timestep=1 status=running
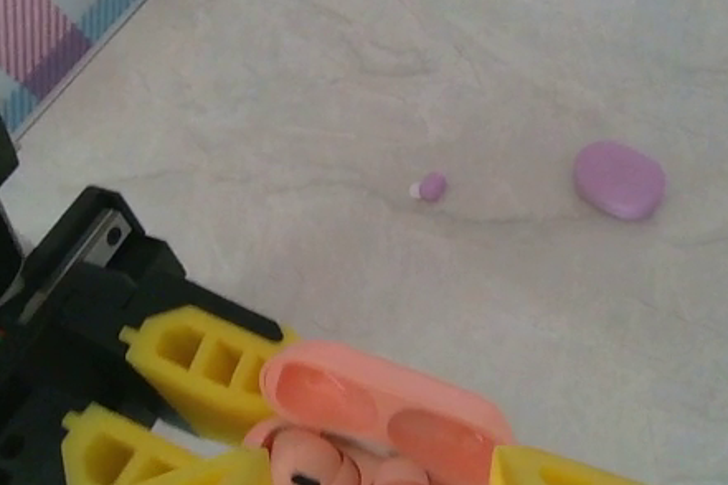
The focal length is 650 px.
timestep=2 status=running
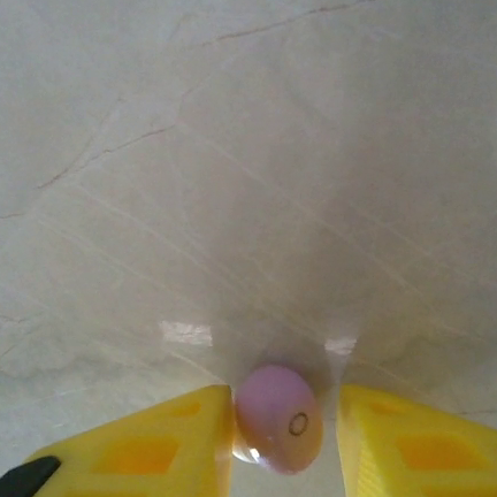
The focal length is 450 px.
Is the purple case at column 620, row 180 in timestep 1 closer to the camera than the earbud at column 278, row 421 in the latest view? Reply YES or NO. NO
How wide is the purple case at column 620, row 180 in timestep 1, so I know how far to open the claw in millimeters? 59
